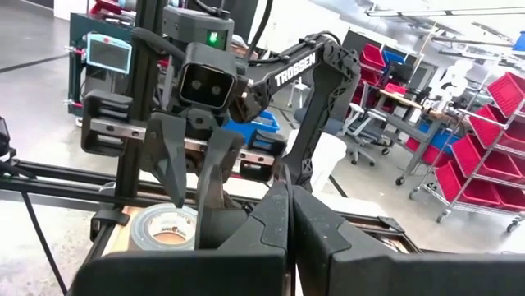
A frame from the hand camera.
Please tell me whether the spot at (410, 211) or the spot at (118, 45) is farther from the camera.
The spot at (410, 211).
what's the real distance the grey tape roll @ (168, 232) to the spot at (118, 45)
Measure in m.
1.90 m.
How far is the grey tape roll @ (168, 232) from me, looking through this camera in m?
0.50 m.
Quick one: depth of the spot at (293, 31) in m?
4.66 m.
